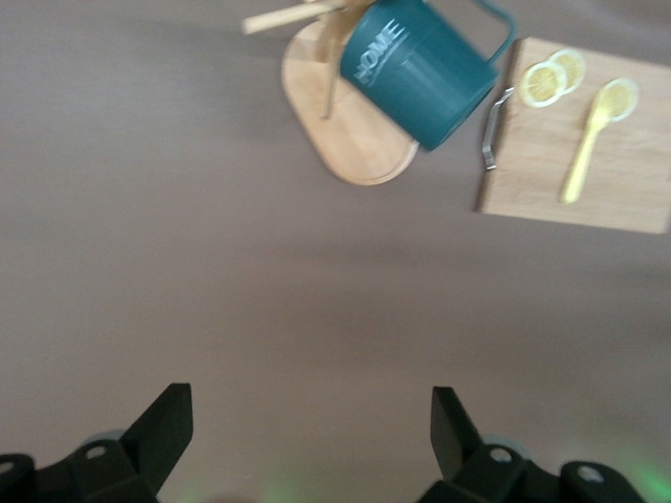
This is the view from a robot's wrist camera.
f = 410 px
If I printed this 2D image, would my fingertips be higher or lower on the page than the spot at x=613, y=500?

higher

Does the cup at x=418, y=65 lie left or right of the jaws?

right

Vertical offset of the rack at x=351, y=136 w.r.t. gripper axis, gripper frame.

up 0.188 meters

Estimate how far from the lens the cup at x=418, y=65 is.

0.281 meters

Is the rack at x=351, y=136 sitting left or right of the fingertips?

right

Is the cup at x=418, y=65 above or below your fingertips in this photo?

above

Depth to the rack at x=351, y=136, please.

0.545 meters

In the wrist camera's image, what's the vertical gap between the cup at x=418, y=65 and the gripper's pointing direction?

up 0.184 meters

